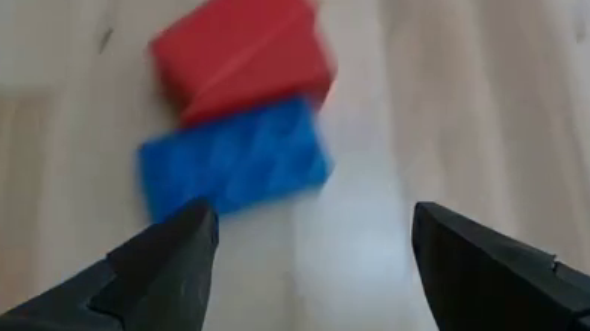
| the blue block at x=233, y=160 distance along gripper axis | 6 cm |
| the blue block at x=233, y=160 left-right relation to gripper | Left |
